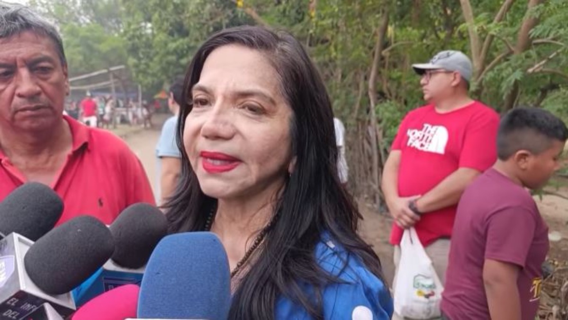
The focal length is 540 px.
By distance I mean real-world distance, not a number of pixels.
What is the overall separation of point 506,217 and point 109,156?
5.27ft

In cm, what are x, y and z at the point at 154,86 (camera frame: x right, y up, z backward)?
(-659, 374, -2744)

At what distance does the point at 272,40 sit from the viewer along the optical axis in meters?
1.30

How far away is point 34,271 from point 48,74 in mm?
1039

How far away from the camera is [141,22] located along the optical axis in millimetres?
21750

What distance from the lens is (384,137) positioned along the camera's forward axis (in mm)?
6328

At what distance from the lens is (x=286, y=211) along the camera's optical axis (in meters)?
1.28

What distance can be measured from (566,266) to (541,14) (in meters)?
1.59

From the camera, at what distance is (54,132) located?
193cm

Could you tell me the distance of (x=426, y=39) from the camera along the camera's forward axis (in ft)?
18.2

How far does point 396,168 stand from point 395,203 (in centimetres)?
30

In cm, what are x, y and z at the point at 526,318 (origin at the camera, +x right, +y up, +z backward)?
(108, -70, -240)

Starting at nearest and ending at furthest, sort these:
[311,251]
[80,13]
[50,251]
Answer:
1. [50,251]
2. [311,251]
3. [80,13]

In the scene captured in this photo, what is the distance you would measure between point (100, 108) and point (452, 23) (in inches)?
823

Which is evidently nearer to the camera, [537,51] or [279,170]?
[279,170]

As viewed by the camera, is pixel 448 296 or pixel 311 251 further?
pixel 448 296

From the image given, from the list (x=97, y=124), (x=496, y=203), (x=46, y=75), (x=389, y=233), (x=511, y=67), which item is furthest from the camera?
(x=97, y=124)

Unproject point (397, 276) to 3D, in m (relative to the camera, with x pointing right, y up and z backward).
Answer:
(0.68, -0.70, -3.24)

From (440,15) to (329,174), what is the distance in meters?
4.54

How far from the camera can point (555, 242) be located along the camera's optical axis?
15.3 feet

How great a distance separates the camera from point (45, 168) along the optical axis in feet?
6.32

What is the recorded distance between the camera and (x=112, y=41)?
3084cm

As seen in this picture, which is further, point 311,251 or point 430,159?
point 430,159
